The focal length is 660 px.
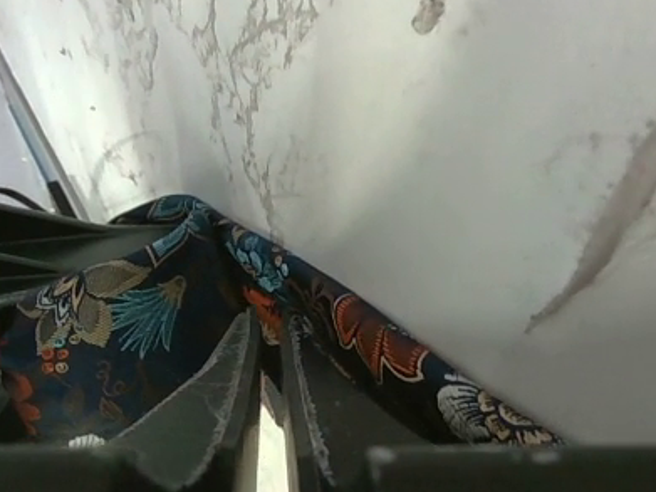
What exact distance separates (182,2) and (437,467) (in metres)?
0.130

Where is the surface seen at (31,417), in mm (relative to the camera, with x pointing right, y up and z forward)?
(-74, -43, 158)

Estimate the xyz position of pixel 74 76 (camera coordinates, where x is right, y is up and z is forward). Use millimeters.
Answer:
(-118, 79, 297)

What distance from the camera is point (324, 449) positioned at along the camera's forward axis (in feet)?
0.256

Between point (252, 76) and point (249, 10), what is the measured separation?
1.3 cm

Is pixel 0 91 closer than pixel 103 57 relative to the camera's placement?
No

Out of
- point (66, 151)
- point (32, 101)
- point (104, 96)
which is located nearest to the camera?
point (104, 96)

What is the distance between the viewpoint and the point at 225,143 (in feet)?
0.507

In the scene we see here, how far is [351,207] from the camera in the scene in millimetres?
113

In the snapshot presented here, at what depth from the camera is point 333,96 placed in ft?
0.339

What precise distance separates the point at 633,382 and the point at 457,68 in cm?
4.0

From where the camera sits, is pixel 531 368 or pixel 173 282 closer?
pixel 531 368

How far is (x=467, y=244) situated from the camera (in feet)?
0.291

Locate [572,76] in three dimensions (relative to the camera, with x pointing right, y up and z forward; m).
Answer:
(0.023, 0.016, 0.064)

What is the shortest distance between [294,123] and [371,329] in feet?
0.129

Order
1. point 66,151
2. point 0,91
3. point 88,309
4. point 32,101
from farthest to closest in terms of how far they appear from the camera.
point 0,91 > point 32,101 > point 66,151 > point 88,309

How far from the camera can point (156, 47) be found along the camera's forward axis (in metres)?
0.172

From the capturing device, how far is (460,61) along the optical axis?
76mm

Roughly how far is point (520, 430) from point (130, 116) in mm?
184

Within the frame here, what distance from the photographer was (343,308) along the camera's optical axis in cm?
12.3

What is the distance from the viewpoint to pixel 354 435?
82 mm

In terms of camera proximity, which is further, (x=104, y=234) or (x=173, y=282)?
(x=104, y=234)

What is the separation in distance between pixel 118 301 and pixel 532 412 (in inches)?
3.84
